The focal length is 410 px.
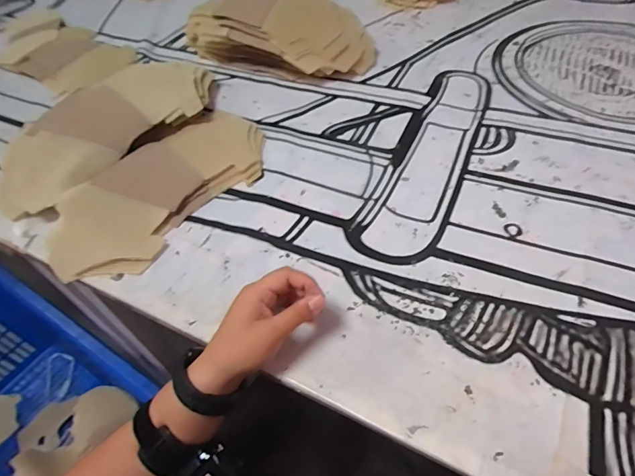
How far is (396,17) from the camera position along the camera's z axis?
0.892 metres

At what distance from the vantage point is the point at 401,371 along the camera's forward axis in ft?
1.256

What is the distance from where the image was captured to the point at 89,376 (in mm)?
1287

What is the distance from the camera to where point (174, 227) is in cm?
53.7

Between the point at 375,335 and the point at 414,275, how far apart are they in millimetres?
87

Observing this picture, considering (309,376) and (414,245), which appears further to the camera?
(414,245)

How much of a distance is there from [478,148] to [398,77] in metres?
0.230

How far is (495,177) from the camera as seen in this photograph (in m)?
0.545

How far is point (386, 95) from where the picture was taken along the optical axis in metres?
0.691

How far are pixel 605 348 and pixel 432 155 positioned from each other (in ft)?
1.047

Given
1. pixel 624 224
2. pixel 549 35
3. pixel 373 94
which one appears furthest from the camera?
pixel 549 35

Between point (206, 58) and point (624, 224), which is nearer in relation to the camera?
point (624, 224)

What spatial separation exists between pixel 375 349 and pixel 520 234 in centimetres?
22.9

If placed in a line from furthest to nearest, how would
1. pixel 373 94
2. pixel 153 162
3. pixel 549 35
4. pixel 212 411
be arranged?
pixel 549 35, pixel 373 94, pixel 153 162, pixel 212 411

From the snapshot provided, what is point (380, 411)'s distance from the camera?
0.361 m

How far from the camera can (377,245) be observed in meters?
0.486

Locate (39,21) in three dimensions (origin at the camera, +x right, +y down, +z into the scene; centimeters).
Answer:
(-70.0, -54.5, 103.7)

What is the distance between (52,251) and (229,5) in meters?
0.505

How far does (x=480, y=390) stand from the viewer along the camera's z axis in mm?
363

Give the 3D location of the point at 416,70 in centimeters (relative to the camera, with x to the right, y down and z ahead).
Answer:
(18.1, -30.5, 73.5)

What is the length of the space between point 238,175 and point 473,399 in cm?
40.9

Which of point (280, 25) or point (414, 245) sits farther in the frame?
point (280, 25)

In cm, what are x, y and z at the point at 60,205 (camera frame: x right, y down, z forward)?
(-33.7, -4.3, 54.0)
